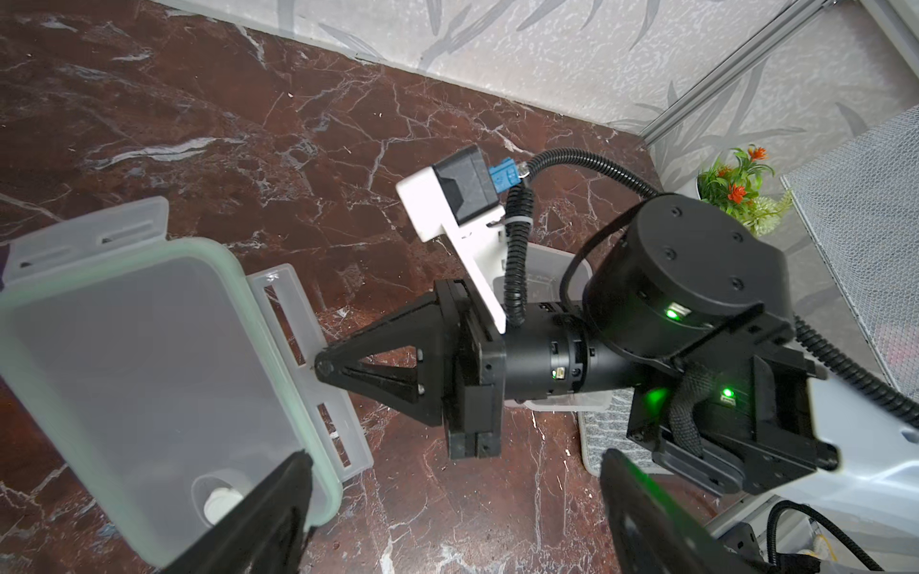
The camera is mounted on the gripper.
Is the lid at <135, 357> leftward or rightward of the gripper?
left
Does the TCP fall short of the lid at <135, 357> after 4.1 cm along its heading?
yes
